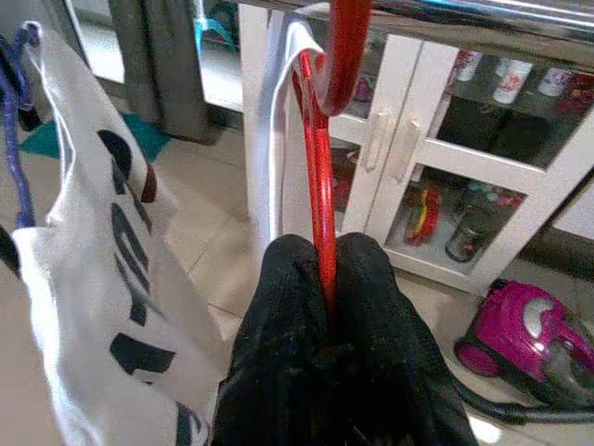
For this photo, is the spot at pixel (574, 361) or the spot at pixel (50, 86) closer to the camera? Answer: the spot at pixel (50, 86)
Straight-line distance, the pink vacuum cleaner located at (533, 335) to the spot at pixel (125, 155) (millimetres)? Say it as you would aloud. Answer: eight hundred sixty-four millimetres
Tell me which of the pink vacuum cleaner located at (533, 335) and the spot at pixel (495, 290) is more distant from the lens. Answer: the spot at pixel (495, 290)
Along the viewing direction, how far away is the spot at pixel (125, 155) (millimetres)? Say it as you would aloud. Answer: three hundred sixty-nine millimetres
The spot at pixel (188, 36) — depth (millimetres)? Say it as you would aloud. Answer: one thousand one hundred twenty-seven millimetres
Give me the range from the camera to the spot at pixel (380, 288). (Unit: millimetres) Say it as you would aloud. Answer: seventy-two millimetres
